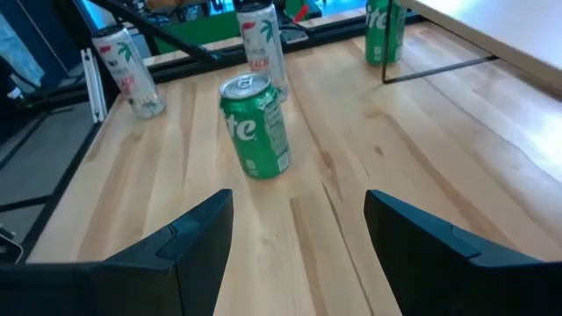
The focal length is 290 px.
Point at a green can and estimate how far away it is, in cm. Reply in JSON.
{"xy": [250, 104], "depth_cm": 28.9}
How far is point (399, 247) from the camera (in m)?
0.08
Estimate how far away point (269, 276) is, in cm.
27.1
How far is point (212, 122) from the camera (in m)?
0.48
